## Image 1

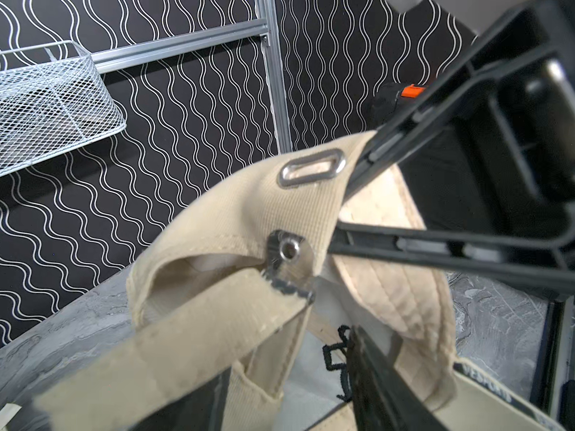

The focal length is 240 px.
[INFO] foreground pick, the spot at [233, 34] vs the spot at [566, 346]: The spot at [566, 346]
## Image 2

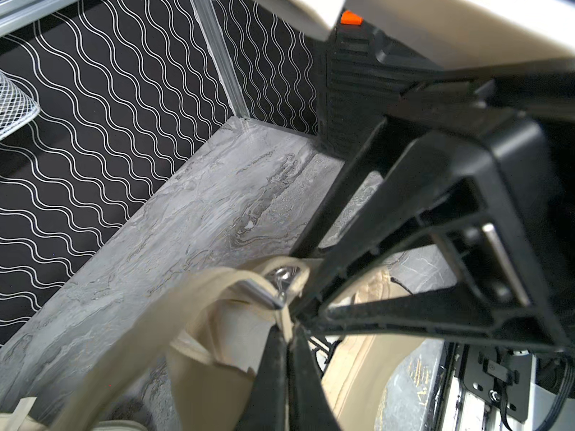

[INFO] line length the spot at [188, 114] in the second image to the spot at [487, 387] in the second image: 81.3 centimetres
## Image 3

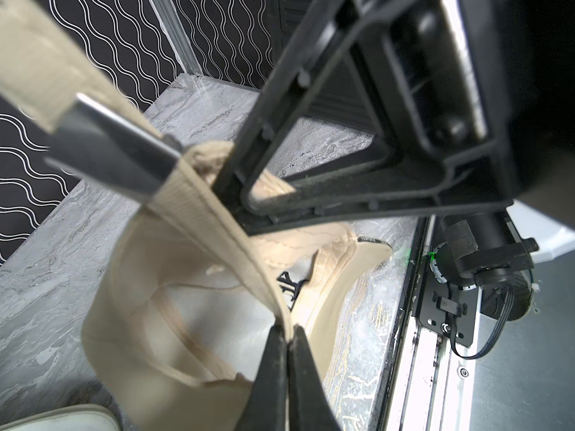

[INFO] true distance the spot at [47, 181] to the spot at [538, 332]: 89.8 centimetres
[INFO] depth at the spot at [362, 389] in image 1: 7.7 centimetres
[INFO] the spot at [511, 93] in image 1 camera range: 5.8 centimetres
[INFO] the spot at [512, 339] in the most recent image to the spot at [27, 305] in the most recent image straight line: 77.1 centimetres
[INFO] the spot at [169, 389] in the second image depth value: 40.1 centimetres
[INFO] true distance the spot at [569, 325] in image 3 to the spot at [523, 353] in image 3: 7.7 centimetres
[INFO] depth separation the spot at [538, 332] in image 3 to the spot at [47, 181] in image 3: 18.6 centimetres
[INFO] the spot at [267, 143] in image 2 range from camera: 68.5 centimetres
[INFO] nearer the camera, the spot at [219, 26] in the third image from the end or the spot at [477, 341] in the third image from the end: The spot at [477, 341] in the third image from the end
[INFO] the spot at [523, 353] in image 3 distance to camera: 32.3 centimetres
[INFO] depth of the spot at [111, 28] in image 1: 43.1 centimetres
